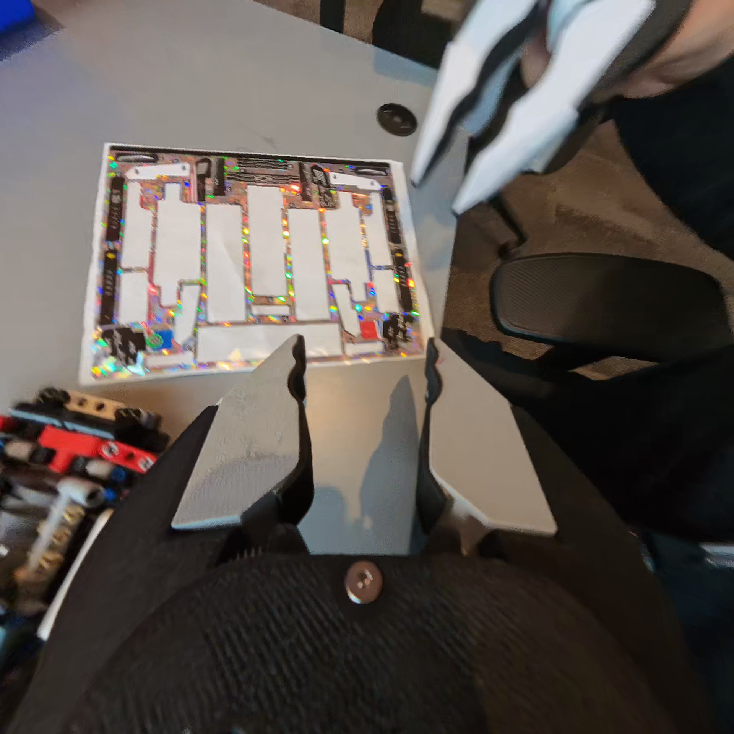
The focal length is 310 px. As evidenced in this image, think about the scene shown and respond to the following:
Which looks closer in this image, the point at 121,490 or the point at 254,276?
the point at 121,490

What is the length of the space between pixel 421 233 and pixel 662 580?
0.235 m

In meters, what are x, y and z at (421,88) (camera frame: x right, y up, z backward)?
(0.047, 0.243, -0.268)

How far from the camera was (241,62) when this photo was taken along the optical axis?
240mm

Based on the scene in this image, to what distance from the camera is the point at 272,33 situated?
9.98 inches

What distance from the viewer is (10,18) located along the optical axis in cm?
20.4

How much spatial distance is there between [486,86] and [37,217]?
0.877 ft

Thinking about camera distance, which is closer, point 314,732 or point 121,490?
point 314,732

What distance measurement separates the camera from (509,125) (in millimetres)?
150

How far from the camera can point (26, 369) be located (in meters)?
0.160

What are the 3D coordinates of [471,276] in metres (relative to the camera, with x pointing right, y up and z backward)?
(0.355, 0.305, -1.043)

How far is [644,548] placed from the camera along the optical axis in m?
0.152

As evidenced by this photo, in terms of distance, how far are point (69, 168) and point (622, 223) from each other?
5.494 ft

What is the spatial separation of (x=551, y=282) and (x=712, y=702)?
9.74 inches

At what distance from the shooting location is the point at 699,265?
1.258m

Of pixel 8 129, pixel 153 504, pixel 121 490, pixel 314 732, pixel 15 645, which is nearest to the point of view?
pixel 314 732

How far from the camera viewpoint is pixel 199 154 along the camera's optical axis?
21.2 cm

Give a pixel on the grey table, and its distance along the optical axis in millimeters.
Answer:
[198,79], 228 millimeters
